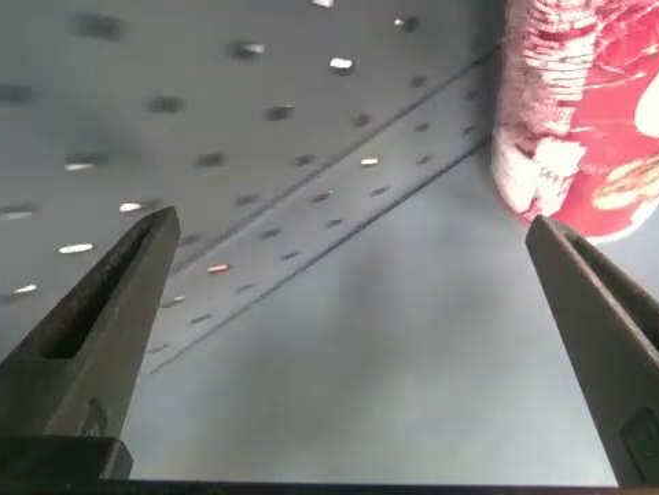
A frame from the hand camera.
* **the surface at 209,288 z distance from camera:** 7.6 in
* **the surface at 21,444 z distance from camera:** 2.4 in
* **the surface at 486,139 z distance from camera:** 8.9 in
* **the surface at 228,417 z distance from camera:** 8.1 in
* **the surface at 586,81 z distance from camera:** 4.9 in
* **the surface at 265,288 z distance from camera:** 8.6 in
* **the surface at 481,400 depth (from camera):** 7.3 in
